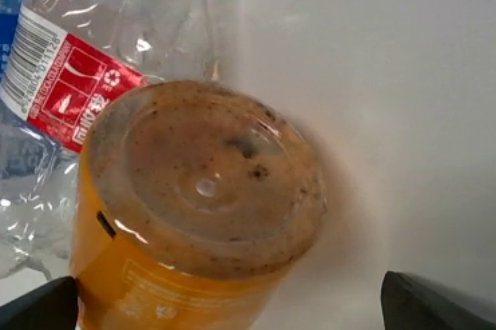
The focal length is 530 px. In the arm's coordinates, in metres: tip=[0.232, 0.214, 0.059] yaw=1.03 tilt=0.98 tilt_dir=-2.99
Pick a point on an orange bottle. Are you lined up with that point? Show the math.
Orange bottle: pixel (202, 203)
Where the gripper would land if lowered straight down: (230, 288)
Offset right in the image: about 0.007 m, ignoring height (the point only appears left of the landing spot because of the viewpoint)
Offset up in the image: about 0.027 m
Image right, in the arm's axes = (cos(yaw), sin(yaw)) = (cos(1.03), sin(1.03)) = (0.515, 0.857)
Image up, in the arm's axes = (-sin(yaw), cos(yaw)) = (-0.857, 0.515)
Move = offset right * image right + offset up * image up = 0.007 * (0.515, 0.857) + 0.027 * (-0.857, 0.515) = (-0.020, 0.020) m
Target = tip + move = (0.232, 0.214) + (-0.020, 0.020) = (0.212, 0.234) m
Distance to move = sqrt((-0.020)^2 + 0.020^2) = 0.028 m
Lined up (within 0.02 m)? 0.028 >= 0.02, so no
